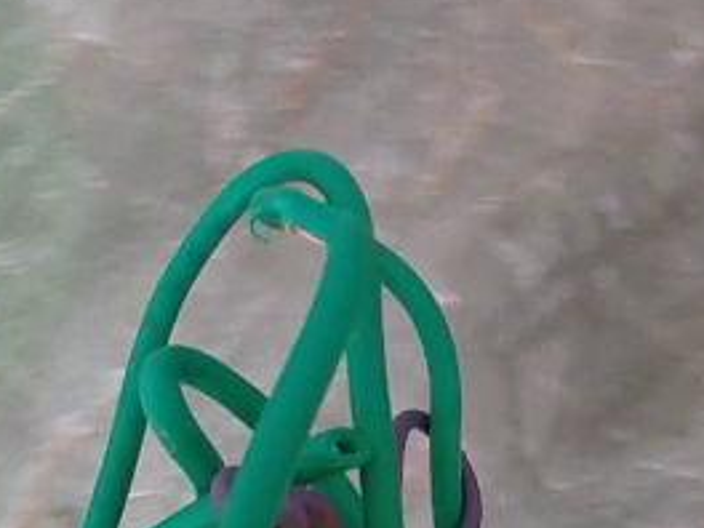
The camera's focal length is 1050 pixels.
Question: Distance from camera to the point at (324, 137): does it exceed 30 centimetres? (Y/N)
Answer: N

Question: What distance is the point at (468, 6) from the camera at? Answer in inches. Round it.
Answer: 6

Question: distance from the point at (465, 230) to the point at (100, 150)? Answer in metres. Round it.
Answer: 0.07

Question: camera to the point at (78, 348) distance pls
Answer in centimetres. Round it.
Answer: 18

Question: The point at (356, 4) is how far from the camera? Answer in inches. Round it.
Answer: 6

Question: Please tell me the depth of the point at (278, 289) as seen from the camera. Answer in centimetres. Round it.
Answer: 17

